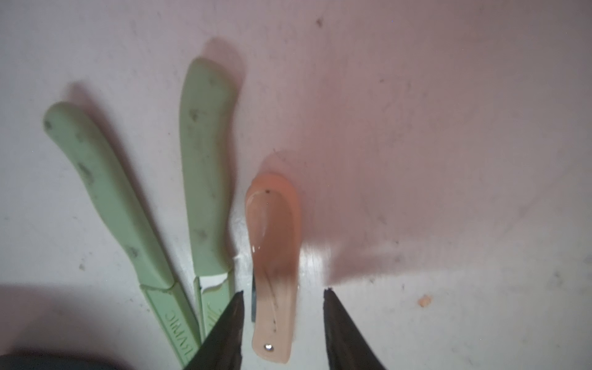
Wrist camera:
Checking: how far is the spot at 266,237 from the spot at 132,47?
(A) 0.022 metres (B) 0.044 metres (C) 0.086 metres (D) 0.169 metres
C
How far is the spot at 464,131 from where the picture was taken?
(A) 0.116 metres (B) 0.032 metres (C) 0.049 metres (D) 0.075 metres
D
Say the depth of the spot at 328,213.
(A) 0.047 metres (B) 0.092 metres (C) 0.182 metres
B
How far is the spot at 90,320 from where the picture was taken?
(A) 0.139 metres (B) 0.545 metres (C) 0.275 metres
A
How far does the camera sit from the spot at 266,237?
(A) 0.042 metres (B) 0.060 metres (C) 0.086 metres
C
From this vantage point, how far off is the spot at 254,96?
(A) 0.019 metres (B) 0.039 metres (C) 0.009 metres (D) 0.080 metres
D
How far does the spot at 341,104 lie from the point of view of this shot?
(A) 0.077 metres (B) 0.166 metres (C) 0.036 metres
A
